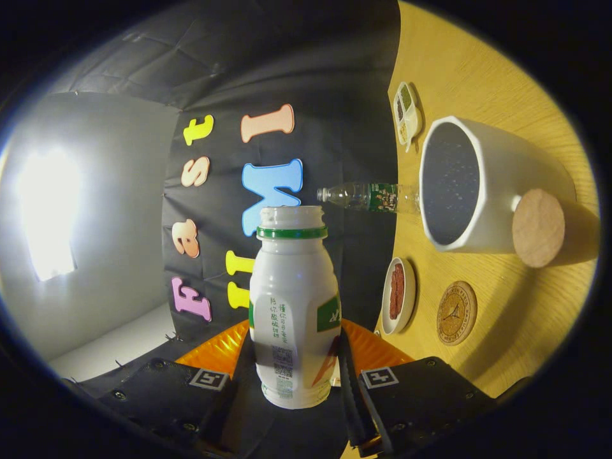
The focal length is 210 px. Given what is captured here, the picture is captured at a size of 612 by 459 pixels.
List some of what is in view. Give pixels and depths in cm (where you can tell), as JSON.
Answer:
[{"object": "large white cup", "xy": [461, 185]}, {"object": "clear plastic bottle", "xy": [368, 197]}, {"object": "divided dish", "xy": [405, 115]}, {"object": "white plastic bottle", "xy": [292, 306], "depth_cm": 8.8}, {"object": "wooden table", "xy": [496, 70]}, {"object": "round brown coaster", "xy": [456, 312], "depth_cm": 17.4}]

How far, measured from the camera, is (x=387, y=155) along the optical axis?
0.713 metres

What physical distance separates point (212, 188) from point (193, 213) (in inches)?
7.79

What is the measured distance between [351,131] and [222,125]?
0.671 metres

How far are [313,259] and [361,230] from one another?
681 mm

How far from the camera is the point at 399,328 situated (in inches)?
12.79

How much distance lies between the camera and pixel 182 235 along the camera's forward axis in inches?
40.64

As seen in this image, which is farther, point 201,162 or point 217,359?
point 201,162

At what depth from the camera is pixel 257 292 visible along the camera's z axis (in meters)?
0.095

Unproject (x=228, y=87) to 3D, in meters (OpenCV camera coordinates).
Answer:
(-0.410, -0.896, 0.825)

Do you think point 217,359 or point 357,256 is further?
point 357,256

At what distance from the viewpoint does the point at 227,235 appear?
934 millimetres

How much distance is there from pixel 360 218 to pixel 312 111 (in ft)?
1.862

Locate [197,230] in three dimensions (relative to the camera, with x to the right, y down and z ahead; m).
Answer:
(-0.569, 0.001, 0.995)

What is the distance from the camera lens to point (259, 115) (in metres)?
0.853

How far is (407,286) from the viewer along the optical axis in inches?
12.43

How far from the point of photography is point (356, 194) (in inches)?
14.87

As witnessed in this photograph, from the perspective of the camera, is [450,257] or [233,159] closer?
[450,257]
